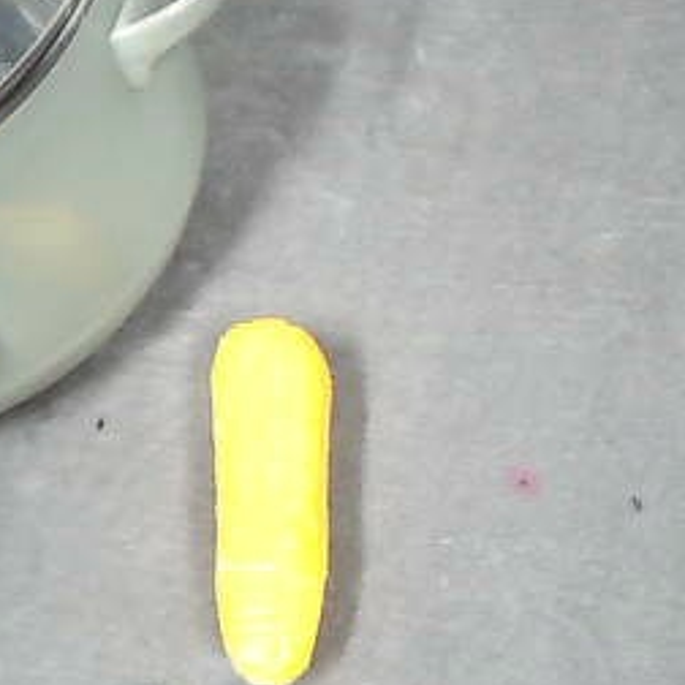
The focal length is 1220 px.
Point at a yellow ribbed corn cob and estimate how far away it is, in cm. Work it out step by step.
Location: (270, 368)
Edges: (218, 504), (327, 504)
Size in the image = 327 − 218 = 109 px
Physical size ≈ 3.6 cm
Distance = focal length × physical size ÷ size in the image = 1220 × 3.6 ÷ 109 = 40.3 cm
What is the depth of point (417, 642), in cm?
40.3
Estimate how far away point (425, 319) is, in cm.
45.6
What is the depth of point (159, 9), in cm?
40.5
